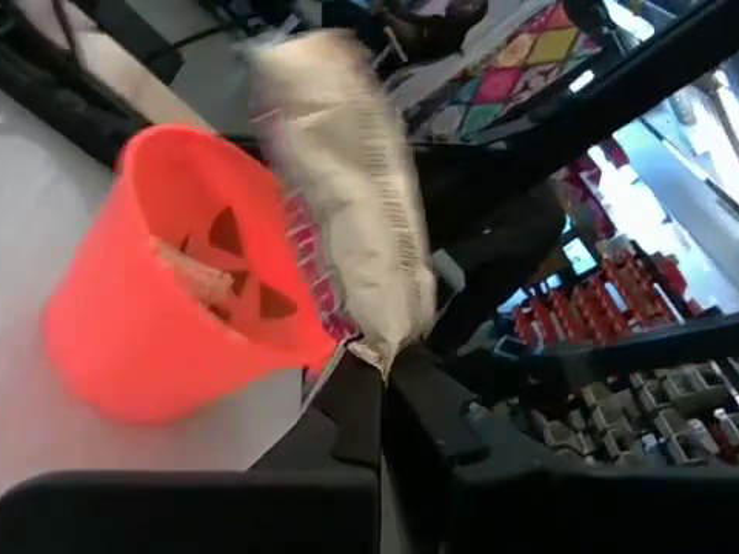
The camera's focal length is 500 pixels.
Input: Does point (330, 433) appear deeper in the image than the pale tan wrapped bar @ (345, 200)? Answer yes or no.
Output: no
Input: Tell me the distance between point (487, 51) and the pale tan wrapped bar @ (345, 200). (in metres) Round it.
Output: 4.24 metres
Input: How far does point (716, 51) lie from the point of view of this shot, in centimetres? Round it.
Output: 35 centimetres
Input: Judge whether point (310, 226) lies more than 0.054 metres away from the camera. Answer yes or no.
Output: yes
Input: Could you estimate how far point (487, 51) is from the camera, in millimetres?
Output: 3881 millimetres
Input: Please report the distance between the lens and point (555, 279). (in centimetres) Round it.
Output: 382 centimetres
